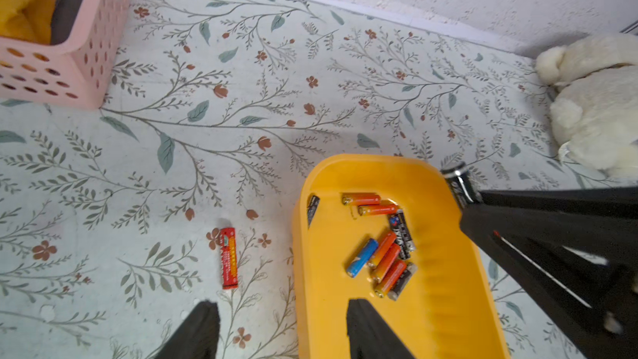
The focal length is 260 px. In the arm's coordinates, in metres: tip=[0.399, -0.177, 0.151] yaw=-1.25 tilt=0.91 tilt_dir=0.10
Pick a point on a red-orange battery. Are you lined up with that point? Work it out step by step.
Red-orange battery: at (399, 266)
Spot straight below the gripper: (244, 297)
Error right in the image: about 0.153 m
Error up in the image: about 0.025 m
Image right, in the arm's axes = (cos(yaw), sin(yaw)) = (cos(-1.25), sin(-1.25)) = (0.315, -0.949)
Image up, in the arm's axes = (-sin(yaw), cos(yaw)) = (0.949, 0.315)
Move = error right * image right + error up * image up = 0.153 * (0.315, -0.949) + 0.025 * (0.949, 0.315) = (0.072, -0.137) m
Target = tip + move = (0.399, -0.177) + (0.072, -0.137) = (0.471, -0.314) m
Length of the move = sqrt(0.072^2 + (-0.137)^2) = 0.155 m
Lined up (within 0.02 m)? 0.155 >= 0.02, so no
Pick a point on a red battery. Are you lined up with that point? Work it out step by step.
Red battery: at (229, 232)
Spot straight below the gripper: (244, 297)
Error right in the image: about -0.018 m
Error up in the image: about 0.049 m
Image right, in the arm's axes = (cos(yaw), sin(yaw)) = (cos(-1.25), sin(-1.25)) = (0.315, -0.949)
Image up, in the arm's axes = (-sin(yaw), cos(yaw)) = (0.949, 0.315)
Move = error right * image right + error up * image up = -0.018 * (0.315, -0.949) + 0.049 * (0.949, 0.315) = (0.041, 0.033) m
Target = tip + move = (0.399, -0.177) + (0.041, 0.033) = (0.440, -0.144) m
Length of the move = sqrt(0.041^2 + 0.033^2) = 0.053 m
Lined up (within 0.02 m)? 0.053 >= 0.02, so no
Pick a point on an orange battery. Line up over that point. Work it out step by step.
Orange battery: at (389, 239)
Spot straight below the gripper: (244, 297)
Error right in the image: about 0.145 m
Error up in the image: about 0.051 m
Image right, in the arm's axes = (cos(yaw), sin(yaw)) = (cos(-1.25), sin(-1.25)) = (0.315, -0.949)
Image up, in the arm's axes = (-sin(yaw), cos(yaw)) = (0.949, 0.315)
Move = error right * image right + error up * image up = 0.145 * (0.315, -0.949) + 0.051 * (0.949, 0.315) = (0.094, -0.122) m
Target = tip + move = (0.399, -0.177) + (0.094, -0.122) = (0.493, -0.299) m
Length of the move = sqrt(0.094^2 + (-0.122)^2) = 0.154 m
Lined up before the move (within 0.02 m)? 0.154 >= 0.02, so no
